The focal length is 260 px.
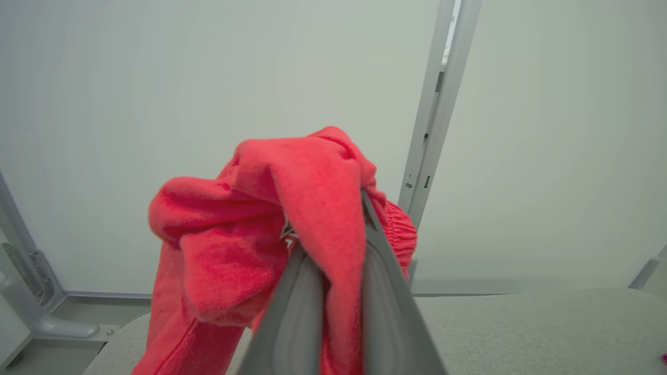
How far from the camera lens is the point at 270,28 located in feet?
1.592

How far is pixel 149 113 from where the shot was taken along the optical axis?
537mm

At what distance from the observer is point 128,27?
468mm

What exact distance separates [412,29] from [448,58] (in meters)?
0.100

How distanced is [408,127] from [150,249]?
747mm

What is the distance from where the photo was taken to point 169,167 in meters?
0.589

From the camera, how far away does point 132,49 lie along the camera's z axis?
0.484m

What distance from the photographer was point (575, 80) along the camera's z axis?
1.825 ft

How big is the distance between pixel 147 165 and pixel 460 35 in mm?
742

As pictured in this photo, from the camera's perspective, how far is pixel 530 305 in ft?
1.557

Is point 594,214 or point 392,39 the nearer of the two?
point 392,39

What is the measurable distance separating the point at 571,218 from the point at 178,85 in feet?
3.553

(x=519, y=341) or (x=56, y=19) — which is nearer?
(x=519, y=341)

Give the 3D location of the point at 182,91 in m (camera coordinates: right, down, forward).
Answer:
(-0.312, -0.182, 0.522)

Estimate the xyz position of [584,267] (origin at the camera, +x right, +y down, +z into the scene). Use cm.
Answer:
(84.8, 29.8, 82.3)

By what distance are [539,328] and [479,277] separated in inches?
15.78

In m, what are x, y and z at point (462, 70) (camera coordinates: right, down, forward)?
(0.275, -0.232, 0.537)

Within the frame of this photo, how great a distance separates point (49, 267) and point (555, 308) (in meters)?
1.260

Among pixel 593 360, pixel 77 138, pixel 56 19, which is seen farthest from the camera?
pixel 77 138

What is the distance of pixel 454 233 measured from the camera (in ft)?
2.368

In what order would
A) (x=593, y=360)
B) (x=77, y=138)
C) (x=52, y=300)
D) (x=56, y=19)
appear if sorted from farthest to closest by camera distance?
(x=52, y=300) > (x=77, y=138) > (x=56, y=19) > (x=593, y=360)

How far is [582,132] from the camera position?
0.610m

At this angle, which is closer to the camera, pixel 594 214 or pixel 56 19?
pixel 56 19
